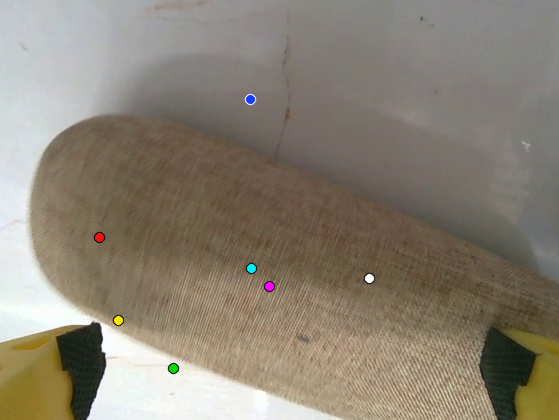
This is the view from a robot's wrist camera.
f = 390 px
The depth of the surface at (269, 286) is 97 mm.
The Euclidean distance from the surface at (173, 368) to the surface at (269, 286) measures 83 mm.
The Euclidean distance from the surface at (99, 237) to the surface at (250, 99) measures 54 mm.
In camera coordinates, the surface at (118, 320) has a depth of 107 mm.
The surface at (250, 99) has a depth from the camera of 107 mm.
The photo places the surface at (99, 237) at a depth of 101 mm.
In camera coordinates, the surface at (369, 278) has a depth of 97 mm.
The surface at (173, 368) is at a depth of 155 mm.
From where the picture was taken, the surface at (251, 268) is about 97 mm away.
